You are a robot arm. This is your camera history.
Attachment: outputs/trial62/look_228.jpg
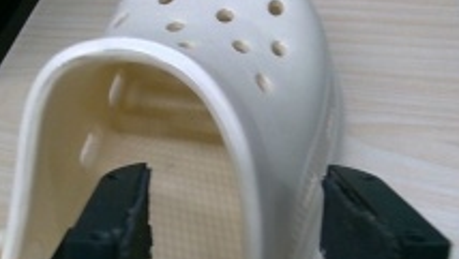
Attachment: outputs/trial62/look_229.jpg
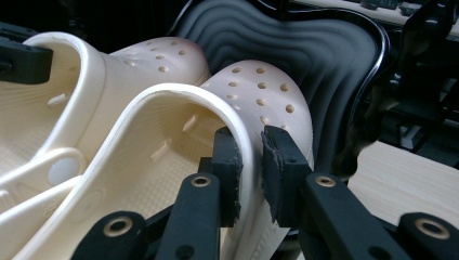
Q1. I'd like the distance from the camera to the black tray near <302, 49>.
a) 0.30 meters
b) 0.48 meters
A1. a)

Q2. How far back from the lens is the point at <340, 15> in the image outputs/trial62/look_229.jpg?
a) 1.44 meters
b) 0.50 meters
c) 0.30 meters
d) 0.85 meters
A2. c)

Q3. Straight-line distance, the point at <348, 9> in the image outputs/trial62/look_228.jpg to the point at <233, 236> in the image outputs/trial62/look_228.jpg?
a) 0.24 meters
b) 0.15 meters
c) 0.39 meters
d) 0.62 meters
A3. b)

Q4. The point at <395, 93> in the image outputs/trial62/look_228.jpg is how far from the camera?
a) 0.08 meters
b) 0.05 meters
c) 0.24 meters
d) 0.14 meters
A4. c)

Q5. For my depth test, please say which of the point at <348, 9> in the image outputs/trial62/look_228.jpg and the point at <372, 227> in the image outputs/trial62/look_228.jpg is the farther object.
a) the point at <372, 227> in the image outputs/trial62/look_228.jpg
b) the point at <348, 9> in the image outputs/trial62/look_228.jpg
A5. b)

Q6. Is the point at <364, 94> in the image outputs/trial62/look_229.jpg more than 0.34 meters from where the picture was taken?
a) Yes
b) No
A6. b)

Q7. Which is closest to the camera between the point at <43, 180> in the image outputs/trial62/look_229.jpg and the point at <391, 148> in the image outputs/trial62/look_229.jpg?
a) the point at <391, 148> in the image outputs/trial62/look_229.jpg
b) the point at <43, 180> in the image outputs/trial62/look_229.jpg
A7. b)

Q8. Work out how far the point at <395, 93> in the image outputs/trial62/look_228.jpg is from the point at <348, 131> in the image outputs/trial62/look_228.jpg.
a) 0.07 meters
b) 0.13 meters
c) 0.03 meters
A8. c)

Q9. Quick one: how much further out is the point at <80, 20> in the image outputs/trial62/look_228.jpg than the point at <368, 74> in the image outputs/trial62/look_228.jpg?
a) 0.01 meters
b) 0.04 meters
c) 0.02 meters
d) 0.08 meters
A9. b)

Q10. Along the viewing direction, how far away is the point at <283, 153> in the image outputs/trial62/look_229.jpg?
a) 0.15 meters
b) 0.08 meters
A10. b)

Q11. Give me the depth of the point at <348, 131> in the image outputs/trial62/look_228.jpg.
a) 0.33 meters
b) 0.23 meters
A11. b)

